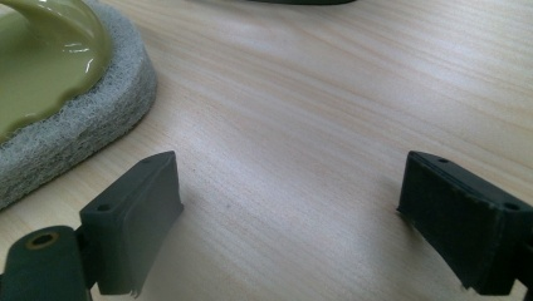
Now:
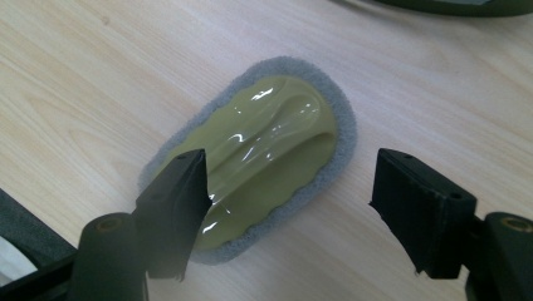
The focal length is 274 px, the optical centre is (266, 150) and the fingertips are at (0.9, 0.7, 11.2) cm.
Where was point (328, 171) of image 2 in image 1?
[89, 103]
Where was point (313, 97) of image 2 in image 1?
out of view
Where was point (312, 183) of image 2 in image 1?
[54, 118]
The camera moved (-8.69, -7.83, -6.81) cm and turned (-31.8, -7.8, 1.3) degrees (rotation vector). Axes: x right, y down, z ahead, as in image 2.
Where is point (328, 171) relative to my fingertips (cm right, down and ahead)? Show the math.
Same point in image 1: (89, 103)
Lens distortion: small
Without the rotation = (89, 103) rotated by (31.8, 7.8, -1.3) degrees = (94, -73)
Shift in y = -73 - 171 = -244 px
Pixels from centre = -73 - 150 = -223 px
Depth = (focal length × move down - pixels from centre × move ahead) / shift = (274 × (-7.83) - (-223) × (-6.81)) / (-244) = (-2145.42 - 1518.63) / (-244) = -3664.05 / (-244) = 15.0 cm
Right of the camera = (x - centre x) × depth / focal length = (328 - 266) × 15.0 / 274 = 3.4 cm
Down from the camera = (y - centre y) × depth / focal length = (171 - 150) × 15.0 / 274 = 1.1 cm
Offset = (right, down, depth) - fingertips = (3.4, 1.1, 15.0) - (0.9, 0.7, 11.2) = (2.5, 0.4, 3.8) cm
Between the fingers? no
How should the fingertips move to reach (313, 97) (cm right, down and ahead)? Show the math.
Same point in image 1: out of view, so can't triangulate
Estimated depth ≈ 13.3 cm
Right of the camera = (x - centre x) × depth / focal length = (313 - 266) × 13.3 / 274 = 2.3 cm
Down from the camera = (y - centre y) × depth / focal length = (97 - 150) × 13.3 / 274 = -2.6 cm
Offset = (right, down, depth) - fingertips = (2.3, -2.6, 13.3) - (0.9, 0.7, 11.2) = (1.4, -3.3, 2.1) cm
Between the fingers? no
